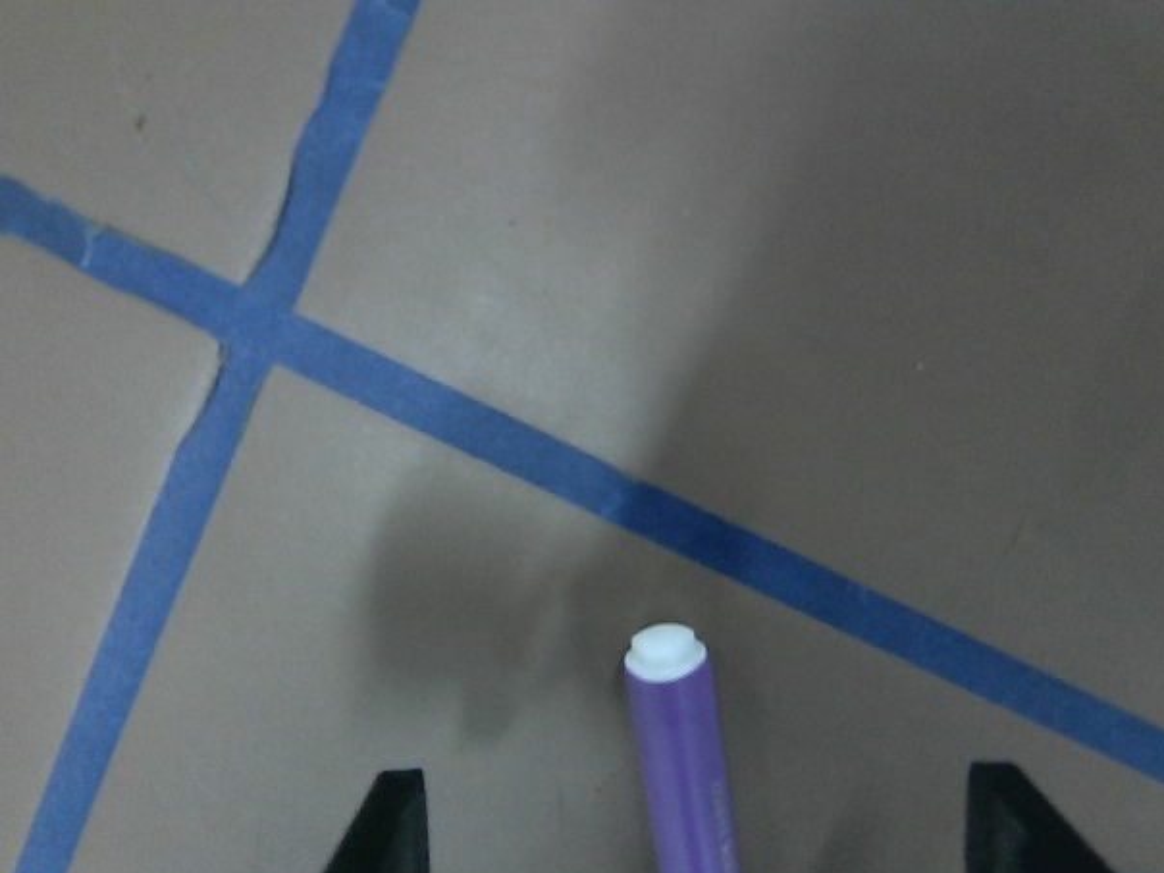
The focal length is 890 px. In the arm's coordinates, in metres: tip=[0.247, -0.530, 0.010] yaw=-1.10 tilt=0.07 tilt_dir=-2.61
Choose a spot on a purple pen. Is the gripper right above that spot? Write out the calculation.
Purple pen: at (669, 683)
Going straight down, the gripper lands at: (690, 783)
Gap right in the image ~ -0.004 m
Gap up in the image ~ 0.020 m
Image right, in the arm's axes = (cos(yaw), sin(yaw)) = (cos(-1.10), sin(-1.10)) = (0.454, -0.891)
Image up, in the arm's axes = (-sin(yaw), cos(yaw)) = (0.891, 0.454)
Move = gap right * image right + gap up * image up = -0.004 * (0.454, -0.891) + 0.020 * (0.891, 0.454) = (0.016, 0.013) m
New position = tip + move = (0.247, -0.530) + (0.016, 0.013) = (0.263, -0.517) m
Distance to move = sqrt(0.016**2 + 0.013**2) = 0.021 m
Lined up (within 0.02 m)? 0.021 >= 0.02, so no
